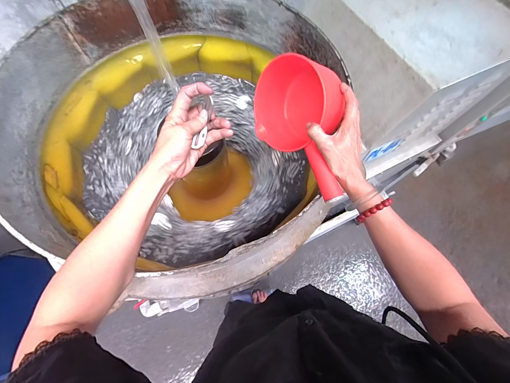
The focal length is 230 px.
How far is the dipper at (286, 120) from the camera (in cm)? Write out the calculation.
Opposite edges: (328, 68), (325, 202)
Real size: about 22.7 cm
Apparent size = sqrt((328 - 325)^2 + (202 - 68)^2) = 134 px
Distance = focal length * real size / apparent size = 230 * 22.7 / 134 = 39.0 cm
